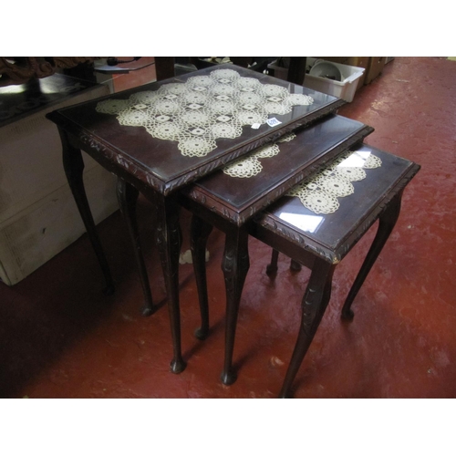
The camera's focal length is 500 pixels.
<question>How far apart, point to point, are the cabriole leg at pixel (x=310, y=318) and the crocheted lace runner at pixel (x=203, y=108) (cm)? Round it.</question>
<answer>48</answer>
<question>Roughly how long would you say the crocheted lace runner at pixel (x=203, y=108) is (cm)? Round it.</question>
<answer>45</answer>
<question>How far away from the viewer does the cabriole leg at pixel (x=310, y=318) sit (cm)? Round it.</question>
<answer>88</answer>
